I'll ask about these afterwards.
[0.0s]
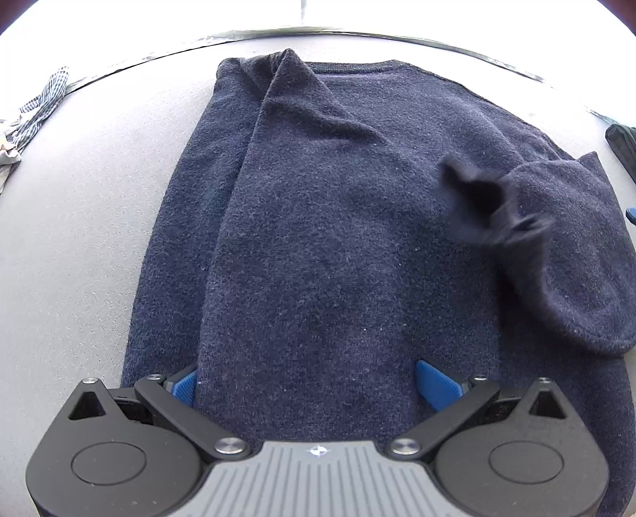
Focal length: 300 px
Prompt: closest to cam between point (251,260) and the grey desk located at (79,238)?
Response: point (251,260)

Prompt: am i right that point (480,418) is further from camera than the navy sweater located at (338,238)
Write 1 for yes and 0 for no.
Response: 0

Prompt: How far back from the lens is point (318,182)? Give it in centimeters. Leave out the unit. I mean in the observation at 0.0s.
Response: 16.8

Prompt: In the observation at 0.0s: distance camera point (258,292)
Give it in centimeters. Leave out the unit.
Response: 14.2

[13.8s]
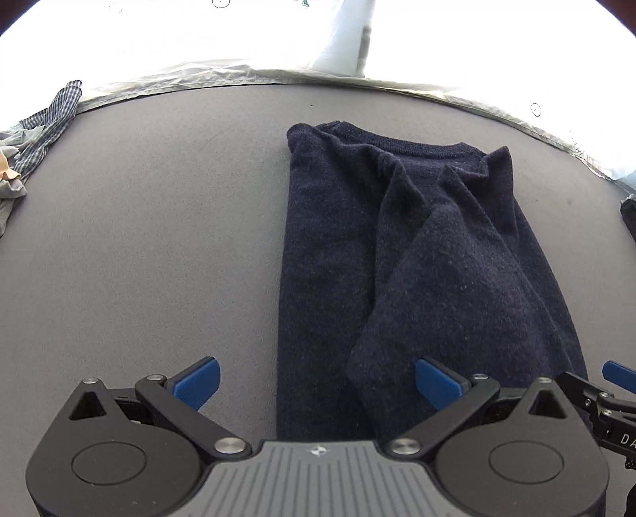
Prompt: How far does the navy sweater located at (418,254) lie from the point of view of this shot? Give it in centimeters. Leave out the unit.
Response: 15.6

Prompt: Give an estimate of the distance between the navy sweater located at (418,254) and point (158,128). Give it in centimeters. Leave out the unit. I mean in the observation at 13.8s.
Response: 30.2

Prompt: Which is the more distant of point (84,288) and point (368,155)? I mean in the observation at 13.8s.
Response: point (368,155)

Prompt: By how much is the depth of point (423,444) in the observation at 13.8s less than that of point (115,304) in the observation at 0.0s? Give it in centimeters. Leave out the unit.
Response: 10.3

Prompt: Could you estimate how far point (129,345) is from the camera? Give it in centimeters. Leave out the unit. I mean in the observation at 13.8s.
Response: 14.7

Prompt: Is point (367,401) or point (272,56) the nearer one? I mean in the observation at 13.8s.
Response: point (367,401)

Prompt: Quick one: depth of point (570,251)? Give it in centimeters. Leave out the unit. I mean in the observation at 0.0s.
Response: 14.5

